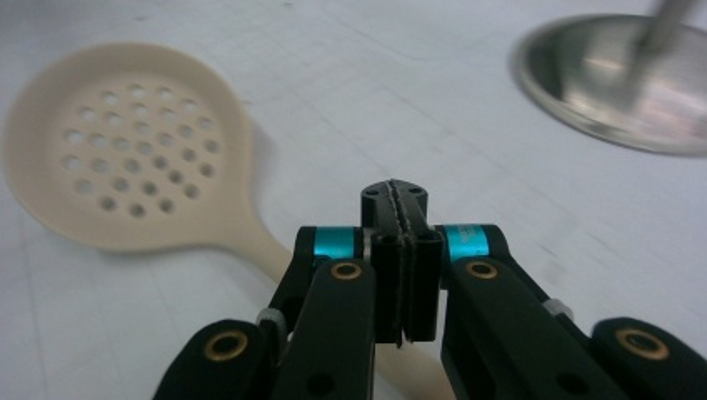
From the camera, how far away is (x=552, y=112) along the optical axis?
0.20 meters

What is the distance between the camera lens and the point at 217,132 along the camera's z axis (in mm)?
193

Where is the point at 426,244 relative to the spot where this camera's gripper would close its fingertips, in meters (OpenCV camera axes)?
(0.005, 0.002, -0.041)

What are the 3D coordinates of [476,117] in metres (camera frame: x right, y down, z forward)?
(0.071, -0.047, 0.208)

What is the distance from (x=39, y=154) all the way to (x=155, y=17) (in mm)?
225

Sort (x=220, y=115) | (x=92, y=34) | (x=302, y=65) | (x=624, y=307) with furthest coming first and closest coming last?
1. (x=92, y=34)
2. (x=302, y=65)
3. (x=220, y=115)
4. (x=624, y=307)

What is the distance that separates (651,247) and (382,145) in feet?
0.42

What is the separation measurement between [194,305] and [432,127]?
0.15m

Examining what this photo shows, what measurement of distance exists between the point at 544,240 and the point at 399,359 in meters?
0.08

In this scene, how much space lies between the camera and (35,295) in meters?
0.16

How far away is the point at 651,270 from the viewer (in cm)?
14.3

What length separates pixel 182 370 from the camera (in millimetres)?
48

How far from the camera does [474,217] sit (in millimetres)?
165

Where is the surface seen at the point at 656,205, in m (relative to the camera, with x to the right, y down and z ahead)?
(0.136, 0.003, 0.161)

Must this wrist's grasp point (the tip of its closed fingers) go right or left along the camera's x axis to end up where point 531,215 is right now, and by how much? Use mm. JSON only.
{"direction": "right", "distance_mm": 72}

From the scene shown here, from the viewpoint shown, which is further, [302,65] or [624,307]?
[302,65]

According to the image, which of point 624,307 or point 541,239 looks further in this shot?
point 541,239

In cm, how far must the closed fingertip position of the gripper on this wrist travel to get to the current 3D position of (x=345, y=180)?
7.6

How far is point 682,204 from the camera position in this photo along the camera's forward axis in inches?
6.33

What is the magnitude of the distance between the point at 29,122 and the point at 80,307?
0.09m

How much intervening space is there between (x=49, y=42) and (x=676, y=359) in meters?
0.44

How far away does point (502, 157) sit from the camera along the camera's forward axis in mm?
187

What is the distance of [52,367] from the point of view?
0.14m

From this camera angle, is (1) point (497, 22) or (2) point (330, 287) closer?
(2) point (330, 287)

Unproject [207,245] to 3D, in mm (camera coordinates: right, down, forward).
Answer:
(-68, 22, 168)

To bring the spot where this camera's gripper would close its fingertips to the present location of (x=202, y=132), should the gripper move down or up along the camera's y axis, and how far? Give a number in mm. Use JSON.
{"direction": "up", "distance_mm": 42}

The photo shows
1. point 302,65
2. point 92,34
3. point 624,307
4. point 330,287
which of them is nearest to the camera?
point 330,287
